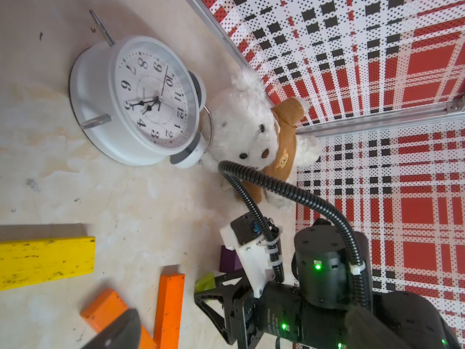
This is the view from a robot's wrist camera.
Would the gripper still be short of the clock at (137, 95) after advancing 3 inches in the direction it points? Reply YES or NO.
YES
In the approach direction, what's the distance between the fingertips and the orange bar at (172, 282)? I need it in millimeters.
135
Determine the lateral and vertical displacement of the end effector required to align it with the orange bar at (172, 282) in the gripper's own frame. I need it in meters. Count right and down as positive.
-0.085, 0.125
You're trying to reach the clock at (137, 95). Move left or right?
left
